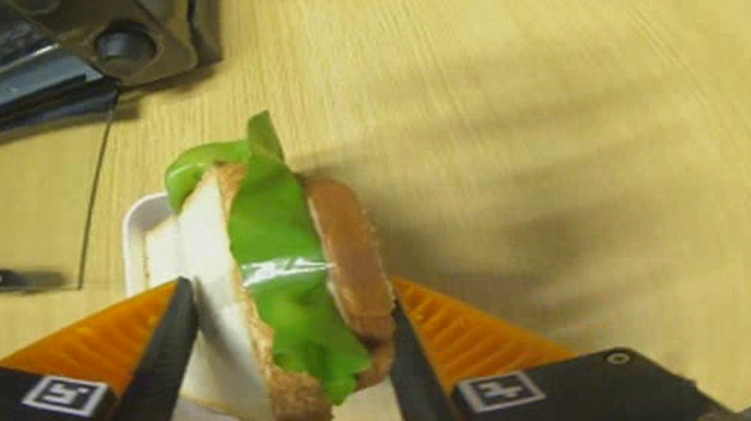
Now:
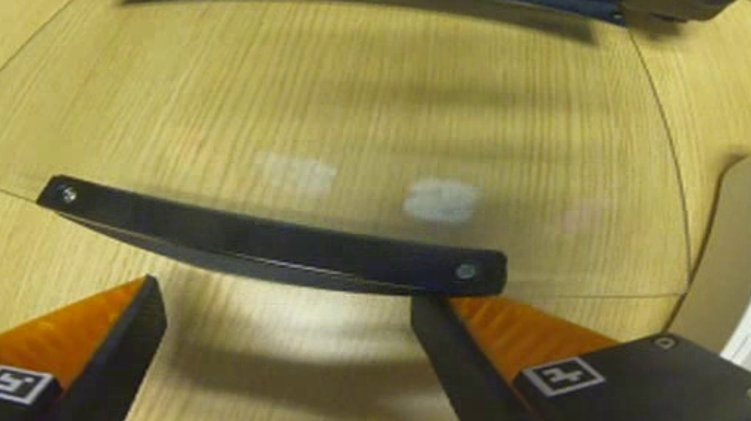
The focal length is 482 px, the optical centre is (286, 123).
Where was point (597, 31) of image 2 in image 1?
[141, 107]
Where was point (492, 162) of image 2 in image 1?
[73, 213]
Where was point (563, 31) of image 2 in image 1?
[124, 104]
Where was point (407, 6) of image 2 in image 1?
[46, 125]
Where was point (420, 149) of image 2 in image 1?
[44, 216]
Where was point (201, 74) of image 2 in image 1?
out of view
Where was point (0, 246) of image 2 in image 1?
out of view
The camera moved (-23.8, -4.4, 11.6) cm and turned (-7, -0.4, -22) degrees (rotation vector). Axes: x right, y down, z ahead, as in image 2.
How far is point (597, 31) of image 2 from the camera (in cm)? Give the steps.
Match in image 1: (141, 107)
Lens distortion: too large to triangulate
Depth by eye ≈ 21.3 cm
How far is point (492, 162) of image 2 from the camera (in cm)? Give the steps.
Match in image 1: (73, 213)
Lens distortion: too large to triangulate
Depth by eye ≈ 19.0 cm
